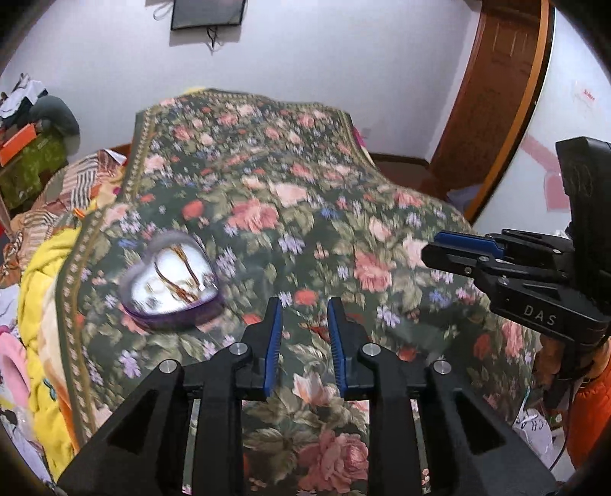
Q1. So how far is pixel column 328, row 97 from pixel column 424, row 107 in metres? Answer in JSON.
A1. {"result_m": 0.92}

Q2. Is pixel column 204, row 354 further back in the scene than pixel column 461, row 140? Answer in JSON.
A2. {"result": false}

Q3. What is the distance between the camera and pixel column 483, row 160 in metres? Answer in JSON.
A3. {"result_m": 1.37}

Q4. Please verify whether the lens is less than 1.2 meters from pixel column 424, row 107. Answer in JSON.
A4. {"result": false}

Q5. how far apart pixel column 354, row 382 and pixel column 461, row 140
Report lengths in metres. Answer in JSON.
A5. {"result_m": 2.20}

